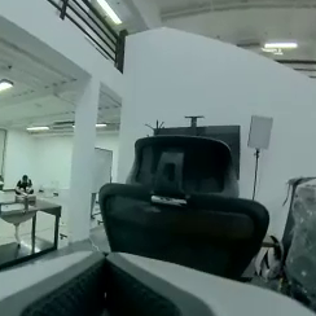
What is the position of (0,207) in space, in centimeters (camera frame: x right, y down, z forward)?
(-138.4, 47.5, 136.3)

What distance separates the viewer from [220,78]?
2799 millimetres

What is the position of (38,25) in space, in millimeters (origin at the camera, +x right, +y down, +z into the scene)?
(-1152, -1386, 1500)

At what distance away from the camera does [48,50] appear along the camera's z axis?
1.728m

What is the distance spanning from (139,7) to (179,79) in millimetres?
2743

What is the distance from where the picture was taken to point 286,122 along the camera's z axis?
249.3 cm

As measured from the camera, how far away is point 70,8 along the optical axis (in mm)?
2057

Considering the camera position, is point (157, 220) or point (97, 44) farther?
point (97, 44)

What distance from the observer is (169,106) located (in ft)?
9.690

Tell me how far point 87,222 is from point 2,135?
5135 mm

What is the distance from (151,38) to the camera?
124.40 inches

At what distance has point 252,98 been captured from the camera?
8.711 feet

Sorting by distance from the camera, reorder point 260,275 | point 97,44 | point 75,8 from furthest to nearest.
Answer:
point 97,44 > point 75,8 > point 260,275

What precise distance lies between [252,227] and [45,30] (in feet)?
7.689

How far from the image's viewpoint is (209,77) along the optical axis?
9.325ft

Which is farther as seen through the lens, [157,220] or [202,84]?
[202,84]

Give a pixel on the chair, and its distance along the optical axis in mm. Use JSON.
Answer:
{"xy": [189, 210], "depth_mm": 507}

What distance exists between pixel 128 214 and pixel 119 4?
6.295m
